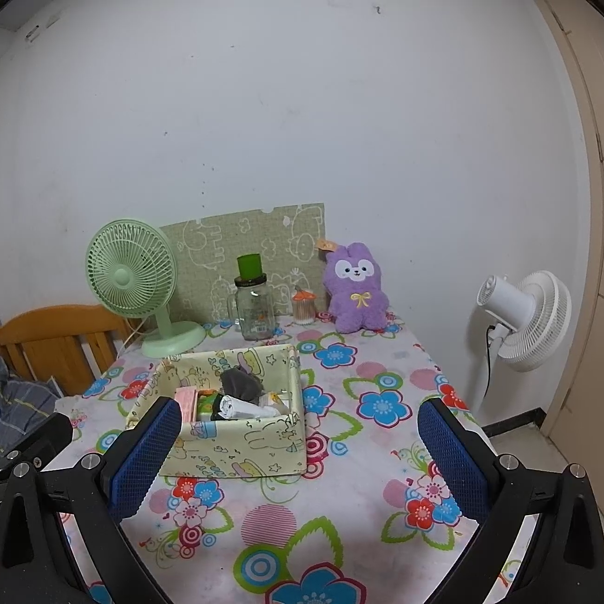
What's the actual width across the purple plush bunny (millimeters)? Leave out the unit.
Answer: 118
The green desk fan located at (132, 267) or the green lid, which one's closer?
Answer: green desk fan
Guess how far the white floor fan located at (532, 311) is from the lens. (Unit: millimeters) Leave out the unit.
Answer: 560
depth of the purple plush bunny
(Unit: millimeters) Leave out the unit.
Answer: 610
